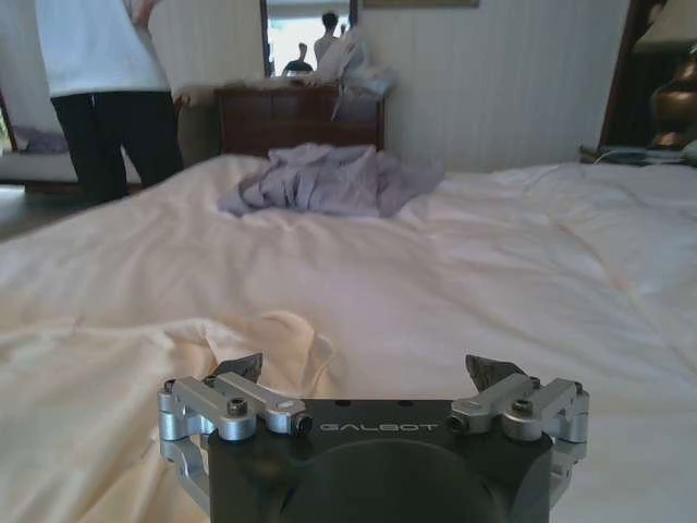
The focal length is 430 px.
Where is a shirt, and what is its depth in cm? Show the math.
Location: (95, 51)
Endpoints: (41, 48), (151, 42)
Apparent size = √((151 - 41)² + (48 - 42)²) = 110 px
Physical size ≈ 31.5 cm
Distance from the camera = focal length × physical size / apparent size = 430 × 31.5 / 110 = 123.1 cm
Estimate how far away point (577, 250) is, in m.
0.707
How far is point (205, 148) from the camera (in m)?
2.927
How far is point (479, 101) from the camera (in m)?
3.114
